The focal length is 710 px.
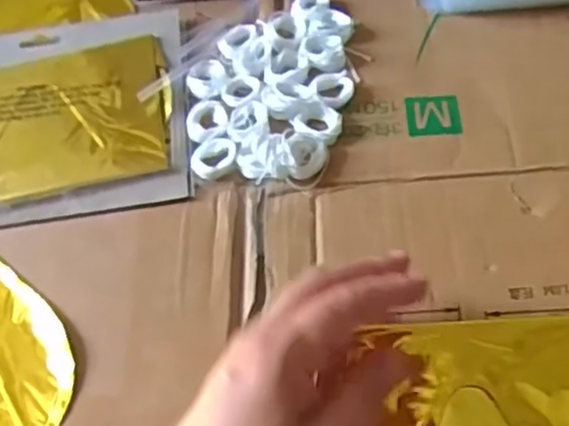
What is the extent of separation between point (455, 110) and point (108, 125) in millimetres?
220

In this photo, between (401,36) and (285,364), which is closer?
(285,364)

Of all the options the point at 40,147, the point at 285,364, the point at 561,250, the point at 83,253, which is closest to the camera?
the point at 285,364

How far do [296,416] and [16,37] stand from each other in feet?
1.27

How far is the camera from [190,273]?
400 mm

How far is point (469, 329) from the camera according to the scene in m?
0.34

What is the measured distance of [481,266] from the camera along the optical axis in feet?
1.24

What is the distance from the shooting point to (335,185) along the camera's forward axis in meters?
0.42

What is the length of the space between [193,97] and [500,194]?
0.685 feet

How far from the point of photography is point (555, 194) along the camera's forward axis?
0.40m

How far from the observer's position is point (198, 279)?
397 mm

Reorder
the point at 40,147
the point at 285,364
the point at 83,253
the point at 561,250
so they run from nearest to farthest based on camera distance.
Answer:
the point at 285,364, the point at 561,250, the point at 83,253, the point at 40,147

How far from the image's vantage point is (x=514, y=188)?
1.320 feet

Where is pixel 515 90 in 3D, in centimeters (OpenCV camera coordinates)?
(14.8, -7.9, 44.8)

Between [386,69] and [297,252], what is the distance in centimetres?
15.2

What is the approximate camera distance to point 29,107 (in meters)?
0.49

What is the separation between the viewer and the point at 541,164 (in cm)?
40.9

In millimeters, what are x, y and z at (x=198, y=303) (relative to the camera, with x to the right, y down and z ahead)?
(-47, 50, 389)

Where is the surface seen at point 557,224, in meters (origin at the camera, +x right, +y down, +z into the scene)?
(0.152, 0.006, 0.384)

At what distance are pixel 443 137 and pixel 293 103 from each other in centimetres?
9.5

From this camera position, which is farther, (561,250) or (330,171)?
(330,171)

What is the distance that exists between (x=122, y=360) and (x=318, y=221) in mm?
132

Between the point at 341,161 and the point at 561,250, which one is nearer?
the point at 561,250
